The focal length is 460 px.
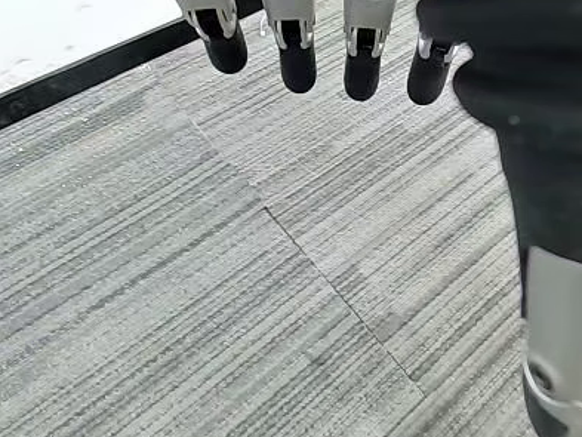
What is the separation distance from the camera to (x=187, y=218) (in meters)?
0.610

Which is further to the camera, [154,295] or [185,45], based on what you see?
[185,45]

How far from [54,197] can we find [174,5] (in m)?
0.335

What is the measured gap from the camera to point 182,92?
715mm

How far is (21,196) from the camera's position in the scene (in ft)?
2.056

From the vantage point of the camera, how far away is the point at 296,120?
0.690 m

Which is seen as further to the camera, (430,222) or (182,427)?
(430,222)

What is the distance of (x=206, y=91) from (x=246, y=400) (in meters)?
0.450

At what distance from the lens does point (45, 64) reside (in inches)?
26.27

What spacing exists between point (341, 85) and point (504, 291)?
391mm

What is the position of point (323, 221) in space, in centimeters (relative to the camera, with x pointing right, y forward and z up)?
(4.3, 60.7, -0.3)

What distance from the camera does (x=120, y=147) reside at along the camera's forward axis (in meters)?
0.665

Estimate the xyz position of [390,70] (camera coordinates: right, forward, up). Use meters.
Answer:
(0.162, 0.742, 0.244)

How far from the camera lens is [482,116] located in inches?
2.40

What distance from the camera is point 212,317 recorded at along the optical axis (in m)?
0.547

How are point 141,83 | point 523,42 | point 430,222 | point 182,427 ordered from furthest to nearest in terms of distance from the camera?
1. point 141,83
2. point 430,222
3. point 182,427
4. point 523,42

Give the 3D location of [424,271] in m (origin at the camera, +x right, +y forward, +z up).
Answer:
(0.166, 0.571, -0.066)

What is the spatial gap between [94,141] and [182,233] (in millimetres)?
199

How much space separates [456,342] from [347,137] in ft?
1.054

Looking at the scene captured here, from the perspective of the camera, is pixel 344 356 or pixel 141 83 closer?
pixel 344 356

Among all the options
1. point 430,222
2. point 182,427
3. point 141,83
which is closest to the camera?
point 182,427

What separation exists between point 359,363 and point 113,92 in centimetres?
52.7

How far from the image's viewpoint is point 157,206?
24.37 inches
